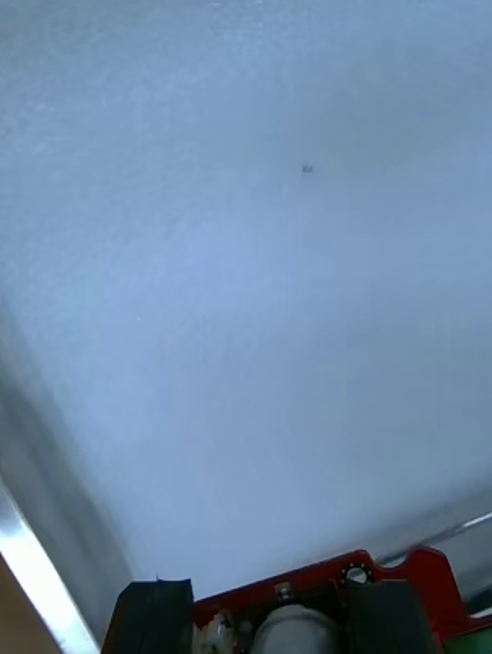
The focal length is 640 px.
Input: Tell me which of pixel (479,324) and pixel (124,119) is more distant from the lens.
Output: pixel (479,324)
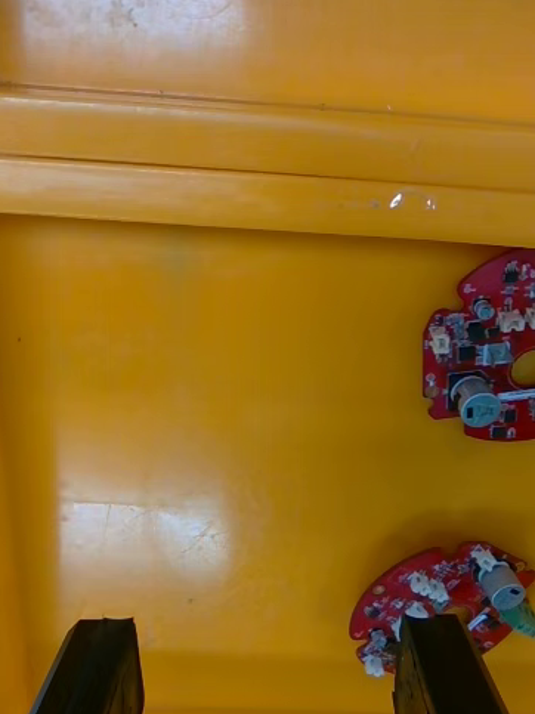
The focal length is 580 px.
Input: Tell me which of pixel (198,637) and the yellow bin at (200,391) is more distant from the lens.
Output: pixel (198,637)
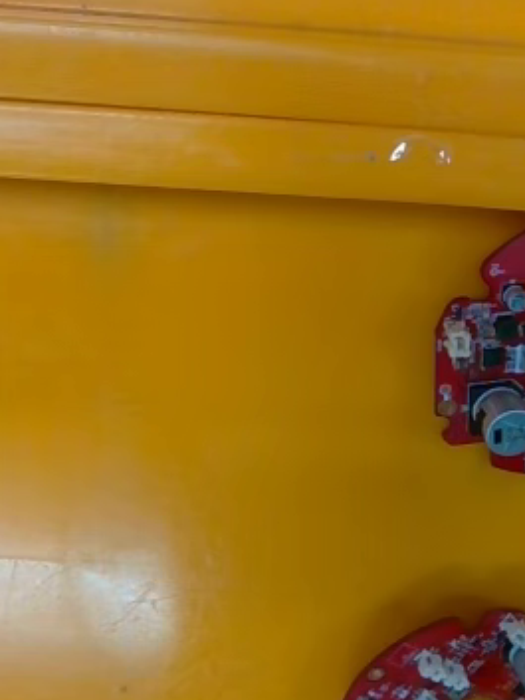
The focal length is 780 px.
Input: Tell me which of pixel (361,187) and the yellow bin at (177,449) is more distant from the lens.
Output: yellow bin at (177,449)
